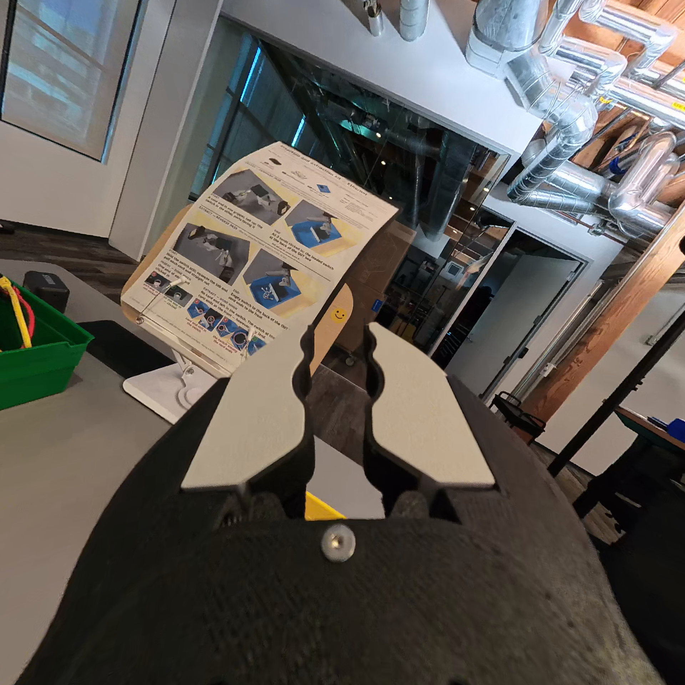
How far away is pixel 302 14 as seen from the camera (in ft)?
7.958

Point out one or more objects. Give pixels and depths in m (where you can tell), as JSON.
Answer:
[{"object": "green bin", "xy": [37, 363], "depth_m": 0.364}, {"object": "black mat", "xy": [122, 348], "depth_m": 0.582}, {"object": "yellow cord", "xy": [16, 315]}]

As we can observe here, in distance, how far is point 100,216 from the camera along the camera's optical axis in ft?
9.490

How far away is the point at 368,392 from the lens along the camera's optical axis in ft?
0.355

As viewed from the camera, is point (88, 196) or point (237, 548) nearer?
point (237, 548)

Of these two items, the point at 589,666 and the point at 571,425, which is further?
the point at 571,425

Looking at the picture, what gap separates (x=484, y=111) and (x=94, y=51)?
3.136 m

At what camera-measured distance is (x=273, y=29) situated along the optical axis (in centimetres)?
249.1

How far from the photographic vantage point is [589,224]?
129.33 inches

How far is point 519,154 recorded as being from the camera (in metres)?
2.272

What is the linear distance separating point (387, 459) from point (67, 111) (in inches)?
145.64

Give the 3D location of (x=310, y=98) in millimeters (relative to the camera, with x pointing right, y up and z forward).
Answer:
(-442, 3344, 3935)

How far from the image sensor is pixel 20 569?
25.9 centimetres

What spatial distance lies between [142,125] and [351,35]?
208.2 centimetres

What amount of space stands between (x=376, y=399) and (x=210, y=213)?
0.513 m

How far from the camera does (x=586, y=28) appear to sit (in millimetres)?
2017

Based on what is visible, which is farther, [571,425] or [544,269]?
[571,425]

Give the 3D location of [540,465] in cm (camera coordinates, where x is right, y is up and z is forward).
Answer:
(4.6, -2.9, 6.7)
